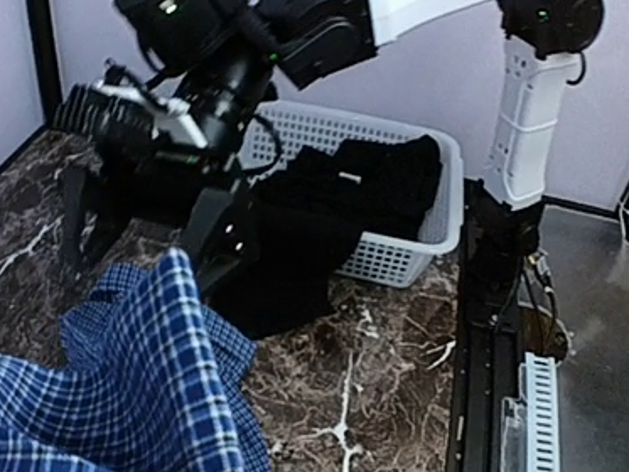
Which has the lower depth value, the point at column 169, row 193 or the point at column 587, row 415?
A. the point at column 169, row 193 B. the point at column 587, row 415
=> A
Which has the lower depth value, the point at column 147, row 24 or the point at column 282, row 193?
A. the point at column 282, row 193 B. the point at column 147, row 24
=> B
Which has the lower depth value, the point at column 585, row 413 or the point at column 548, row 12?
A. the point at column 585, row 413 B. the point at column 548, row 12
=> B
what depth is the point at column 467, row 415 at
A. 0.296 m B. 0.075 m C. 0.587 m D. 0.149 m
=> C
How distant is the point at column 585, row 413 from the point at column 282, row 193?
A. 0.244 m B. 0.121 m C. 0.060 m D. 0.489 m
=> D
